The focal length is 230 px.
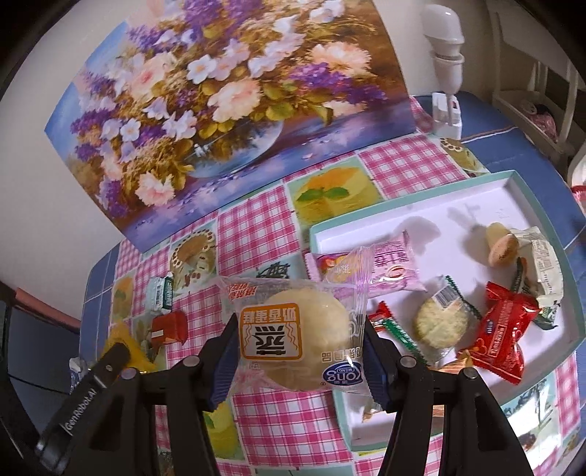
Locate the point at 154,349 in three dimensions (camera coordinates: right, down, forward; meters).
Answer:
(-0.234, 0.151, 0.294)

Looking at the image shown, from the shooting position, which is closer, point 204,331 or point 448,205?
point 448,205

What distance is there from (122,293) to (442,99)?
72.7 cm

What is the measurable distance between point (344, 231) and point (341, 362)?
181mm

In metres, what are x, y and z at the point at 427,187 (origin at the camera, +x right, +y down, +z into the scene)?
(0.164, -0.089, 0.238)

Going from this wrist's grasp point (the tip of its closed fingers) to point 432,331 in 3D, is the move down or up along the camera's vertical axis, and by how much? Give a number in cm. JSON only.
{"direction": "down", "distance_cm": 2.6}

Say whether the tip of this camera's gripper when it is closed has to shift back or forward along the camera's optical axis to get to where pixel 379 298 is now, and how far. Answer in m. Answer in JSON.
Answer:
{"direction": "forward", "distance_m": 0.079}

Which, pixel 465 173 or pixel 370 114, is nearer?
pixel 465 173

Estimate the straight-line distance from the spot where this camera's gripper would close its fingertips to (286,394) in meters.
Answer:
0.129

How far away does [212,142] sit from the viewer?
280mm

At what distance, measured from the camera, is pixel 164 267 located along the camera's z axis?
36.1 cm

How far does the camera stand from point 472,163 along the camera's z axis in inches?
8.88

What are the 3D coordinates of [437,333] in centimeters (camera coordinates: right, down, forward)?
(11.8, 6.3, 15.5)

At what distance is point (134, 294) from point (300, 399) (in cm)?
38.6

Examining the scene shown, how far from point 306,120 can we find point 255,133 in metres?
0.074

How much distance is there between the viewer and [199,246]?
34.3 centimetres

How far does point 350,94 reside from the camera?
0.799ft

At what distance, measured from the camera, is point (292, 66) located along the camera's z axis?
0.696 feet

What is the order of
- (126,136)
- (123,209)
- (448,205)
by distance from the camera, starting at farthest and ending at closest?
(123,209)
(126,136)
(448,205)

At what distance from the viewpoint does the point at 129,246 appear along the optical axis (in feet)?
1.524

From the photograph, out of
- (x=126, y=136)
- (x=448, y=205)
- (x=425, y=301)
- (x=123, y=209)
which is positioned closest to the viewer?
(x=425, y=301)

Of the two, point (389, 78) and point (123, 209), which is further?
point (123, 209)

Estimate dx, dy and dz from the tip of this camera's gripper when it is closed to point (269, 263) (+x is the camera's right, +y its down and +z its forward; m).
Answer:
(-0.035, -0.030, 0.149)

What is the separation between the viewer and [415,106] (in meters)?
0.299

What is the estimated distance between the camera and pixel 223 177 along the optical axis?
12.67 inches

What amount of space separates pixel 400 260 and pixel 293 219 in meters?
0.154

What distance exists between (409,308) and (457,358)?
0.072m
